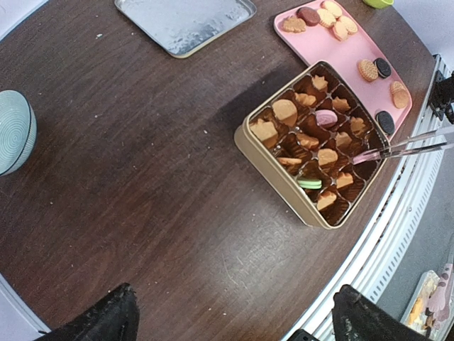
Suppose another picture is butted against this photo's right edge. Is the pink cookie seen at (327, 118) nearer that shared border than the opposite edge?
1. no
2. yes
2
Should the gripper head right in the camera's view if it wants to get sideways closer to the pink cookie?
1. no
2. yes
2
